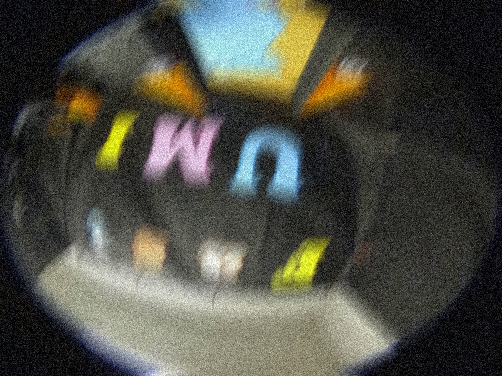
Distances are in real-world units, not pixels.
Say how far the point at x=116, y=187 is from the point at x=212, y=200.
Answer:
20.9 inches
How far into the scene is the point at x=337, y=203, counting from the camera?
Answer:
31.5 inches
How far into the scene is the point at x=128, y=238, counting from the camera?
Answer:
27.5 inches
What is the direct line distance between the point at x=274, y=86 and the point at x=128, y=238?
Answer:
48.4 inches
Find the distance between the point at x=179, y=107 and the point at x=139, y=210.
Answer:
24.4 inches
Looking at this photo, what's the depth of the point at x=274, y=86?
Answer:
28.5 inches
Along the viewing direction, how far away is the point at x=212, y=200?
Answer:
28.9 inches
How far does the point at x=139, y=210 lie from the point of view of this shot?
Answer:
27.1 inches
